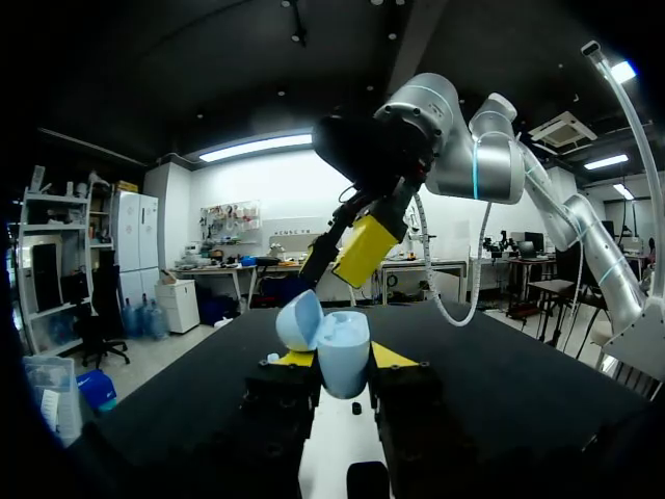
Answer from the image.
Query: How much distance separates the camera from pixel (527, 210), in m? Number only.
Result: 3.04
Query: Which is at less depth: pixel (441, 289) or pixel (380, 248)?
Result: pixel (380, 248)
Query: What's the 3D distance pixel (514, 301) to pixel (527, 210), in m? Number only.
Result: 2.01
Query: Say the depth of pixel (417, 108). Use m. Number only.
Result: 0.19
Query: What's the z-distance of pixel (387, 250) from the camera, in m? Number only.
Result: 0.13
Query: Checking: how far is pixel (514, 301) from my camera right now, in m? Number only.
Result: 2.35
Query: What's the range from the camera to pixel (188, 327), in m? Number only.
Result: 2.07
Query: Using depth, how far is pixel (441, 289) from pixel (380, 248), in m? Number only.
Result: 3.40
